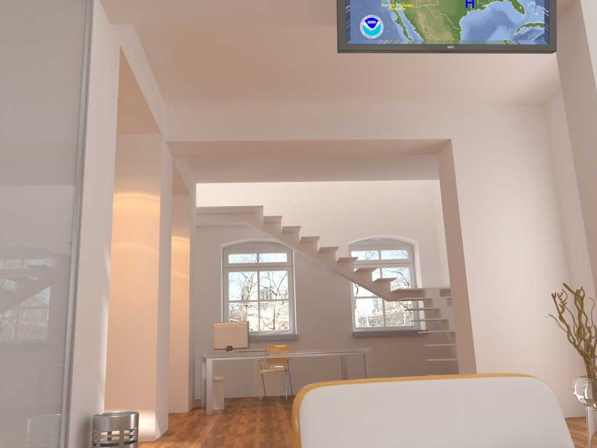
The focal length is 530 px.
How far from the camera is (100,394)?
323cm

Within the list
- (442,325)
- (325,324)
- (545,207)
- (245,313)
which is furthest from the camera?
(245,313)

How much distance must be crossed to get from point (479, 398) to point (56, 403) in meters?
1.99

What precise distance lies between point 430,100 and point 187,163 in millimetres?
3442

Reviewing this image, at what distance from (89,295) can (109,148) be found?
1.03 m

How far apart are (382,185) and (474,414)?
8333 mm

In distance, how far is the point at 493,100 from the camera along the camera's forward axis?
19.4ft

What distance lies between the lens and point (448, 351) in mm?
9271

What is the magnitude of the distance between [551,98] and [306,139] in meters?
2.78

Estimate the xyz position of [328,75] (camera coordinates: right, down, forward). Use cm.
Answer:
(29, -147, 521)

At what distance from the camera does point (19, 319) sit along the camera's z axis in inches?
87.0

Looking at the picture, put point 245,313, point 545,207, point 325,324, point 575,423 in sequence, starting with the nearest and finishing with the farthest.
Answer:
point 575,423 → point 545,207 → point 325,324 → point 245,313

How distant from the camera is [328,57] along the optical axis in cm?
489

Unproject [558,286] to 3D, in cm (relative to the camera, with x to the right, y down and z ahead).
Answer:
(276, 66, 558)

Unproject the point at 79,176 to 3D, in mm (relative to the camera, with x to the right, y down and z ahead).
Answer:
(-1232, -266, 2966)

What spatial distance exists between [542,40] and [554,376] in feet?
11.7

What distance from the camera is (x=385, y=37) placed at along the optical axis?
3.26m

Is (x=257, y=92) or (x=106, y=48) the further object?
(x=257, y=92)

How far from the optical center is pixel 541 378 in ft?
17.5

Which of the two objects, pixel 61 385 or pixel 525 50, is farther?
pixel 525 50

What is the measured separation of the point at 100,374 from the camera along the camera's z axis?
10.6 ft

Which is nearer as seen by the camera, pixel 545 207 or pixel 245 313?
pixel 545 207

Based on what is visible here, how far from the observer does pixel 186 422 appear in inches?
236
